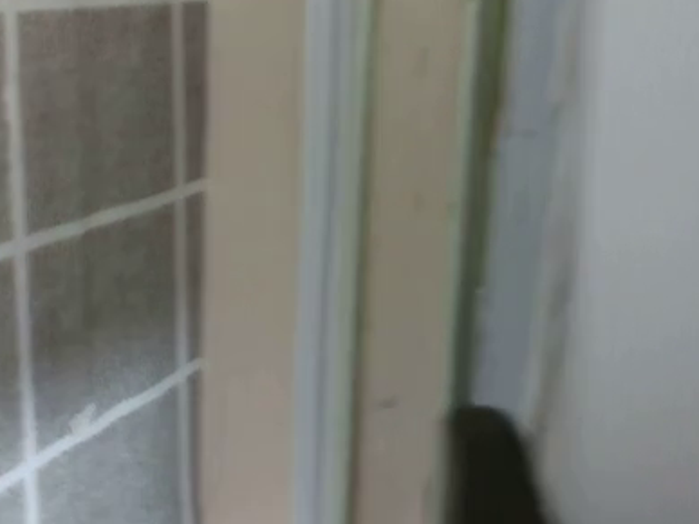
The surface at 517,235 has a depth from the camera of 19.1 cm.
The surface at 40,93 has a depth from the camera of 17.9 cm.
The surface at 13,261 has a depth from the camera of 17.8 cm.
The surface at 76,232 has a depth from the camera of 19.2 cm.
The surface at 445,373 has a depth from the camera of 19.3 cm.
The surface at 49,170 has a depth from the camera of 18.3 cm.
The surface at 58,300 is at a depth of 19.0 cm.
Measured point to point, the surface at 40,93 and the surface at 76,232 are 2.7 cm apart.
